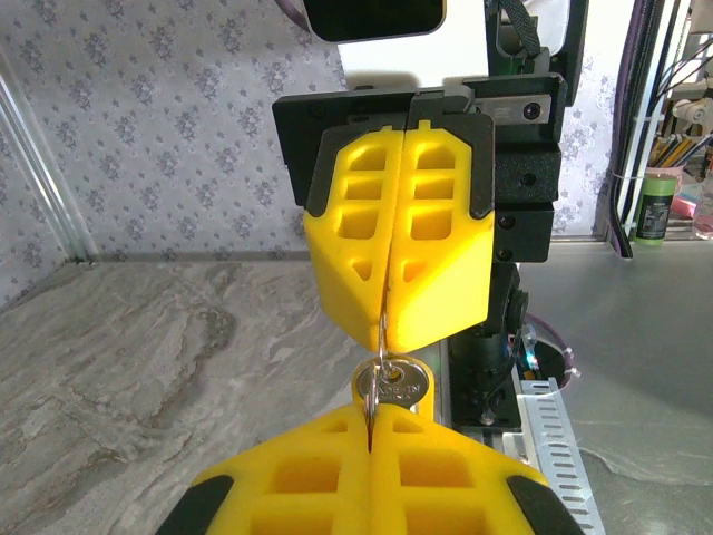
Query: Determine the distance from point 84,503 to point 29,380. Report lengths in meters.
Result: Approximately 0.241 m
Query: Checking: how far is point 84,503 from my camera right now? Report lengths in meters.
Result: Approximately 0.415 m
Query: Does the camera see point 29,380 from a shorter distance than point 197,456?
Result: Nope
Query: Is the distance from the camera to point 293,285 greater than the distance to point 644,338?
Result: Yep
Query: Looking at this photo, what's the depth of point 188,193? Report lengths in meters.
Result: Approximately 0.818 m
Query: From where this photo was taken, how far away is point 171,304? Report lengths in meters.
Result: Approximately 0.686 m
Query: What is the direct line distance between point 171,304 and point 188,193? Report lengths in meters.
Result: Approximately 0.239 m
